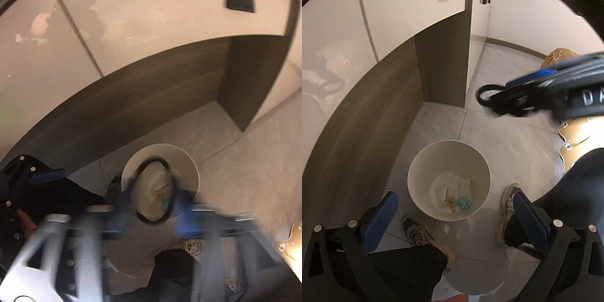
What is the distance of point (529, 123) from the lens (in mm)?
815

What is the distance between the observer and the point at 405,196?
2.030 feet

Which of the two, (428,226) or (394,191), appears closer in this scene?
(428,226)

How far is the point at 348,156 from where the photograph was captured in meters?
0.362

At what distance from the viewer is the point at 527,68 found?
1.139 metres

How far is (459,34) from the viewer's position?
46.6 cm

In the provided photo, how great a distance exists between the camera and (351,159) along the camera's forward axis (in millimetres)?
379

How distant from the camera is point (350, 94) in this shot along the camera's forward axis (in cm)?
30.7

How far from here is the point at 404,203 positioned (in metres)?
0.603

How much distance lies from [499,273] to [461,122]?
824 mm

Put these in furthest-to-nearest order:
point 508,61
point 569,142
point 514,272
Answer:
point 508,61, point 569,142, point 514,272

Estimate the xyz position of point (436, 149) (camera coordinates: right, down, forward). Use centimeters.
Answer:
(-5.3, -0.4, 46.9)

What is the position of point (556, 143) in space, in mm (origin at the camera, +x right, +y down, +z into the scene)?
(664, -55, 748)

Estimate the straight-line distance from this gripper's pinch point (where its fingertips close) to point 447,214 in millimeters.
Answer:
473

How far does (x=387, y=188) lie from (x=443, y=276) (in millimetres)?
498

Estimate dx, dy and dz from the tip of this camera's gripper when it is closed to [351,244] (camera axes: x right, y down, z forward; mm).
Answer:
(-53, 6, -84)

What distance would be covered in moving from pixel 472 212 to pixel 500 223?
0.299 meters

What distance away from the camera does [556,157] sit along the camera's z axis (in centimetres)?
70.4

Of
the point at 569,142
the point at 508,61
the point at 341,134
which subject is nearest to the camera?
the point at 341,134

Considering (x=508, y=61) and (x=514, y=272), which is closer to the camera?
(x=514, y=272)

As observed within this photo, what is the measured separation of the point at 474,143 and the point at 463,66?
0.402 metres

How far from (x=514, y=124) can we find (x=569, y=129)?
0.352m

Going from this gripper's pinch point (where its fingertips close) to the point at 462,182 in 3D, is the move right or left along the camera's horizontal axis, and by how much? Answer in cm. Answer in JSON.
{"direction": "right", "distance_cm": 3.8}

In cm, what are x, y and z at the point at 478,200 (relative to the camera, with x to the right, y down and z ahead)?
(8.7, 17.2, 46.9)

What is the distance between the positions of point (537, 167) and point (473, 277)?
64.6 cm

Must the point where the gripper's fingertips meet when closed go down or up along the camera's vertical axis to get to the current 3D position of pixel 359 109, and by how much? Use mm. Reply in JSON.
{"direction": "up", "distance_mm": 170}

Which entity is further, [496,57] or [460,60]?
[496,57]
